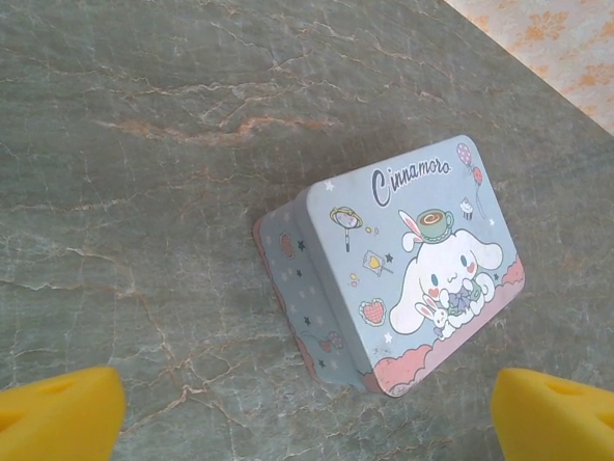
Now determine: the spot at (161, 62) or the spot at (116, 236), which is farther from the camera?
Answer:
the spot at (161, 62)
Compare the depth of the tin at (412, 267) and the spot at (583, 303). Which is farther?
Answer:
the spot at (583, 303)
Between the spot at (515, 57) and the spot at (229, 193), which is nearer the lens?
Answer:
the spot at (229, 193)
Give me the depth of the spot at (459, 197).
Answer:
29.3 cm
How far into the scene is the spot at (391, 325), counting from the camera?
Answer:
23.3 cm
